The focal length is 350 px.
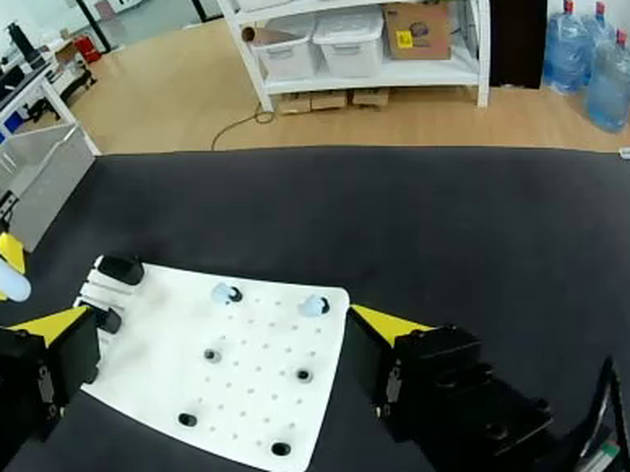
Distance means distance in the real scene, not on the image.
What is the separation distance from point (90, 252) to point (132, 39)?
4256mm

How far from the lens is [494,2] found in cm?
114.1

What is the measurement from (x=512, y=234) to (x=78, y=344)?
33.2 centimetres

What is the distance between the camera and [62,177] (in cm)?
44.4

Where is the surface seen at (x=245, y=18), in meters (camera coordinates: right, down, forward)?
(-0.266, -0.970, 1.294)

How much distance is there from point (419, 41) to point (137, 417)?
66.81 inches

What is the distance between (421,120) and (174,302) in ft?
4.827

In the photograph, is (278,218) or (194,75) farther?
(194,75)

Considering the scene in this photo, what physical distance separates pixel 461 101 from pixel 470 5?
539 mm

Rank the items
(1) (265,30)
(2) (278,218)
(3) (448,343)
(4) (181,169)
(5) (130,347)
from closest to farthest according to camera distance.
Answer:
1. (3) (448,343)
2. (5) (130,347)
3. (2) (278,218)
4. (4) (181,169)
5. (1) (265,30)

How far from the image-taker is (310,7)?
1206mm

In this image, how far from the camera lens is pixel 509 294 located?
26.0cm

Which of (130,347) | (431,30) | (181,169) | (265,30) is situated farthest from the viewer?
(265,30)

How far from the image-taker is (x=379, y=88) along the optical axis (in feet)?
5.261

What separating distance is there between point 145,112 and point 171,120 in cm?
38.0

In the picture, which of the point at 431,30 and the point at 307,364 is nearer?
the point at 307,364

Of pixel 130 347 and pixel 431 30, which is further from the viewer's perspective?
pixel 431 30

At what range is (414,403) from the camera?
69 millimetres

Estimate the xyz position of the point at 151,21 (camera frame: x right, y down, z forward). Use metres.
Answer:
(-1.795, -2.503, 3.096)

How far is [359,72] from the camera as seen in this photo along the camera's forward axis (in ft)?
4.812

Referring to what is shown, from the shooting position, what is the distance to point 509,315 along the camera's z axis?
0.822ft

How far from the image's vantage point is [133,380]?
0.872ft

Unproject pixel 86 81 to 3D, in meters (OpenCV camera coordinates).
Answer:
(-2.446, -1.683, 2.876)
